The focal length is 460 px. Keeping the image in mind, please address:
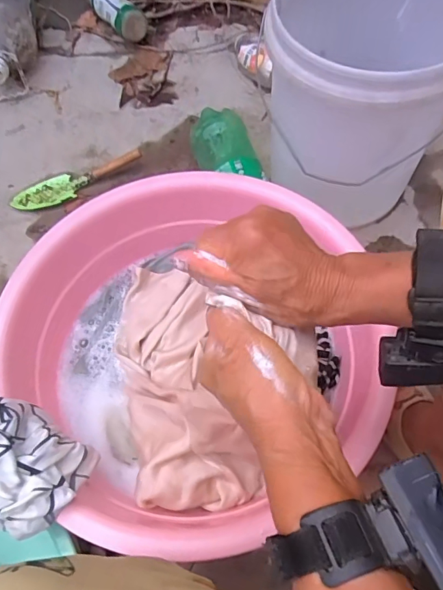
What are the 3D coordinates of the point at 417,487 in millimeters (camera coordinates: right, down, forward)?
(107, 106, 245)

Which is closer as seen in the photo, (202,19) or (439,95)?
(439,95)

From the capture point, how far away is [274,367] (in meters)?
0.277

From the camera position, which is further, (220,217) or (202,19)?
(202,19)

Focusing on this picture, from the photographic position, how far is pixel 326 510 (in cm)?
23.5

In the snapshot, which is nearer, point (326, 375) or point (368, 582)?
point (368, 582)

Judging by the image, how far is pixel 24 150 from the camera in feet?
3.082

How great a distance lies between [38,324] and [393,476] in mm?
515

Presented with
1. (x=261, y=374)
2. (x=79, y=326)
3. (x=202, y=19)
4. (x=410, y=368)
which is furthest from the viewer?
(x=202, y=19)

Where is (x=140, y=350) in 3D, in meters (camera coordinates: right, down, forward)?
(-0.116, 0.081, 0.651)

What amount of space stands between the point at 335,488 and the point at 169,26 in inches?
43.91

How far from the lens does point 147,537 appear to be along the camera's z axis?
44.9 cm

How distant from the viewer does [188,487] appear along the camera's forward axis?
0.524 metres

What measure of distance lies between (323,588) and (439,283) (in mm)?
186

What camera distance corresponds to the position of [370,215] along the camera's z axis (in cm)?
82.4

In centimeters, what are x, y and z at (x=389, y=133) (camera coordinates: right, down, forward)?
(22.3, -21.3, 62.6)

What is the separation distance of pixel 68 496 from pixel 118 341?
10.11 inches

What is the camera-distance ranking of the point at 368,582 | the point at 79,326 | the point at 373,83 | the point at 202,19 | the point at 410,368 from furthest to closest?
the point at 202,19
the point at 79,326
the point at 373,83
the point at 410,368
the point at 368,582

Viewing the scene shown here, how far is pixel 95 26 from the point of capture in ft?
3.524

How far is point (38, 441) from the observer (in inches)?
18.44

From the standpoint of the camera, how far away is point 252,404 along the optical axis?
10.62 inches

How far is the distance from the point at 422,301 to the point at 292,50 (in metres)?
0.420

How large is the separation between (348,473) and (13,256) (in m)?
0.747
